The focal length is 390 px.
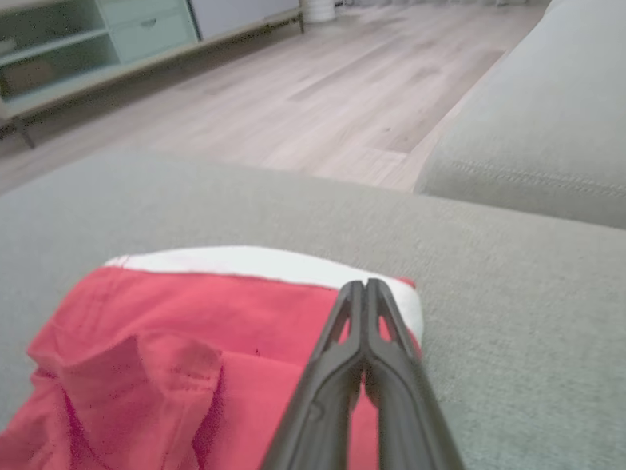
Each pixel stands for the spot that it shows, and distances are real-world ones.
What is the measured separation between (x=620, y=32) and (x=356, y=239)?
29.69 inches

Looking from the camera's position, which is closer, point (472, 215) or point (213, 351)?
point (213, 351)

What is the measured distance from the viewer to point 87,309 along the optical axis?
0.190 meters

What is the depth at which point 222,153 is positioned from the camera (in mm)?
1426

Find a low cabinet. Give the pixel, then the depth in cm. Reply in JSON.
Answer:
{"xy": [89, 29], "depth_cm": 190.6}

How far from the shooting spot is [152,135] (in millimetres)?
1667

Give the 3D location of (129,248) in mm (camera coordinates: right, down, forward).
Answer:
(-141, 11, 323)

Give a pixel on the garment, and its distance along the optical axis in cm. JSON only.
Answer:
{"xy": [168, 356], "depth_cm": 13.9}

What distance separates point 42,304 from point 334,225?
21.1cm

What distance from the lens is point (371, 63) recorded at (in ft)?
6.728

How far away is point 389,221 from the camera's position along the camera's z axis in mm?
301

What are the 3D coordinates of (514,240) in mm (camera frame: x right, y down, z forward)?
(140, 3, 259)

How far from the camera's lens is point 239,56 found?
2583 mm

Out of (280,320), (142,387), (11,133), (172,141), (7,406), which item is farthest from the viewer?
(11,133)

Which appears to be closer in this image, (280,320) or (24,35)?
(280,320)

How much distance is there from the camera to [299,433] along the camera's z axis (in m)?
0.060

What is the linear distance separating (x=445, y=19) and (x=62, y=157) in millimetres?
2435

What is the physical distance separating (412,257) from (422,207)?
0.240 feet

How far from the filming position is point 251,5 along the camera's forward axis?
2.462 m
